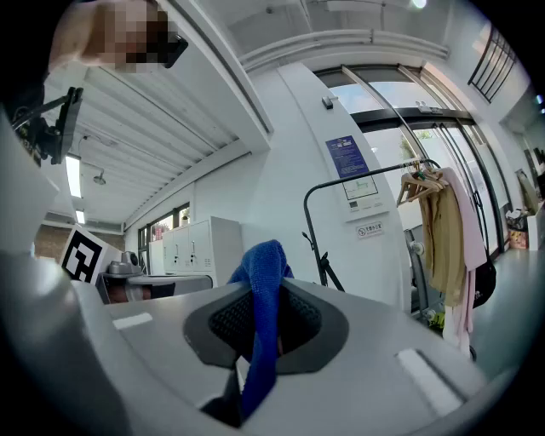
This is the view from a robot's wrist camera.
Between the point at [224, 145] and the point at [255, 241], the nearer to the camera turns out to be the point at [255, 241].
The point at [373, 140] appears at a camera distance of 1.3m.
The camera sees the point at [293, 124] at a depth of 1.4m.
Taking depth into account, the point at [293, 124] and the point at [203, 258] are 1.7m apart.
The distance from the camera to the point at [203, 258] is 1.0m.
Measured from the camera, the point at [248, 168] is 1.5m away.
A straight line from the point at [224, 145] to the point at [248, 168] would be 0.5m long.
